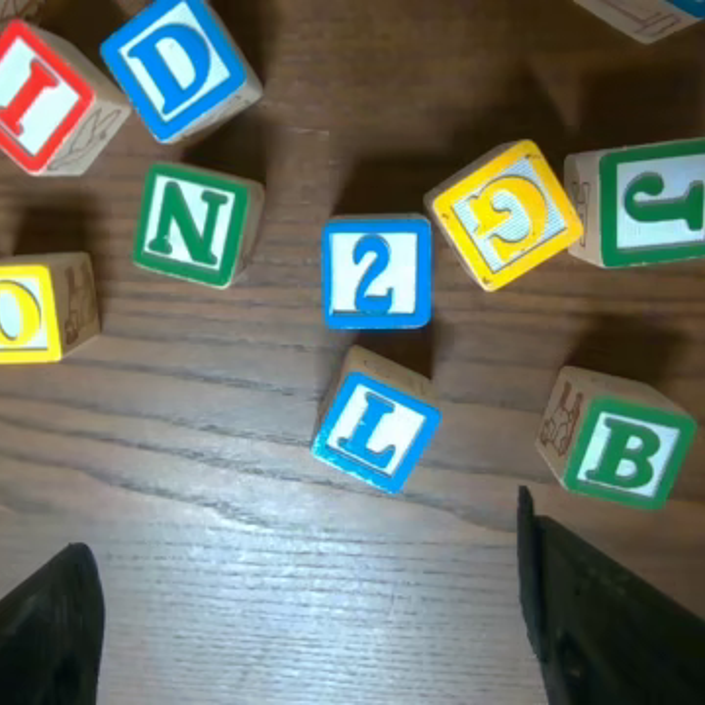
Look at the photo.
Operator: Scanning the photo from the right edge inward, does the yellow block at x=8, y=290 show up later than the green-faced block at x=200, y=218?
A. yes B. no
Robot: A
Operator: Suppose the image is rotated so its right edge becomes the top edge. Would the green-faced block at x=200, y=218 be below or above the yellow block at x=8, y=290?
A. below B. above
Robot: B
